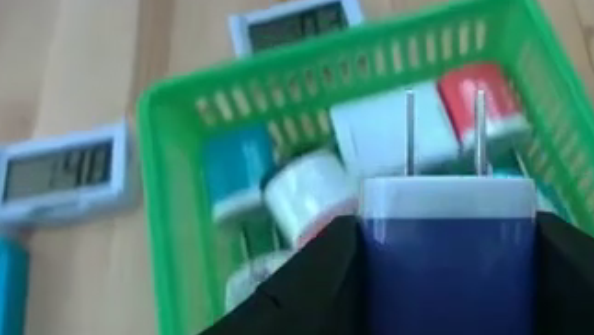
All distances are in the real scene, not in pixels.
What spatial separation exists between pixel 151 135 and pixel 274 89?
1.86 inches

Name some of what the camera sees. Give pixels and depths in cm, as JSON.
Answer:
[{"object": "dark blue plug block", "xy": [449, 293], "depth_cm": 8.5}]

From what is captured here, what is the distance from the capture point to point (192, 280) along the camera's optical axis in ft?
0.659

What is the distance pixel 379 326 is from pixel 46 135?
247 millimetres

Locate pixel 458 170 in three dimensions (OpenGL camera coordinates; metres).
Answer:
(0.062, -0.001, -0.222)

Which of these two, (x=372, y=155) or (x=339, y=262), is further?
(x=372, y=155)

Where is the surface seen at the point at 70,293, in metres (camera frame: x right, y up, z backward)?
(-0.088, -0.050, -0.258)

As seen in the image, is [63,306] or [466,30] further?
[63,306]

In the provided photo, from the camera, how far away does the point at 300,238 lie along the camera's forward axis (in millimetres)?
191

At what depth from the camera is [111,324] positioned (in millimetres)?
248

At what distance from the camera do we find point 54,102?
30.5cm

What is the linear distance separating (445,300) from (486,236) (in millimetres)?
11

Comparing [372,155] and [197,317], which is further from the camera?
[372,155]

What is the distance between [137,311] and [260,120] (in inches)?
3.49

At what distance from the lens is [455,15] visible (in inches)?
8.56

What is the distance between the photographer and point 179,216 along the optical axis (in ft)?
0.689

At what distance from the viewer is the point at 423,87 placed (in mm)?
233

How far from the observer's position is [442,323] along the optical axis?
0.085m
